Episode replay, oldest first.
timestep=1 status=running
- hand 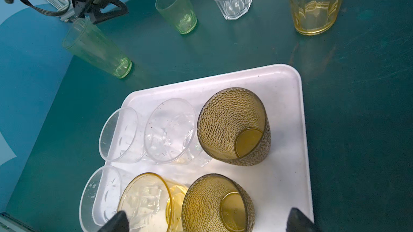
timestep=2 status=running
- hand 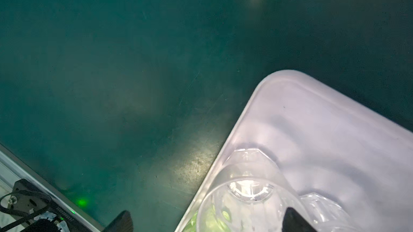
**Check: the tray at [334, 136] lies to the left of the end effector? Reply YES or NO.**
NO

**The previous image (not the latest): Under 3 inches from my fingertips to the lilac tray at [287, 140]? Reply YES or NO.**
NO

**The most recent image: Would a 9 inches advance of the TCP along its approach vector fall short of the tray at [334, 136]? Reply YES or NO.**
NO

